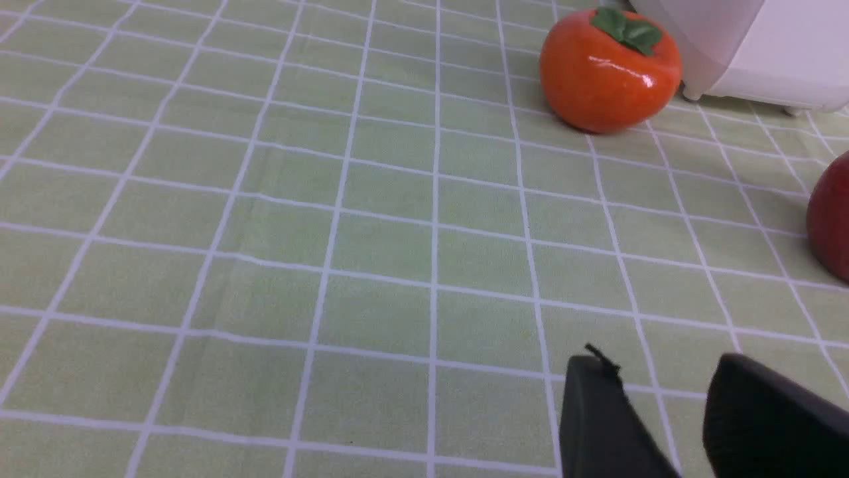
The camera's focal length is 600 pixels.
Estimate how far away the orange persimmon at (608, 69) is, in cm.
35.3
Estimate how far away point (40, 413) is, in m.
0.197
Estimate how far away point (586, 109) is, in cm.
35.7
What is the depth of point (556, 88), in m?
0.359
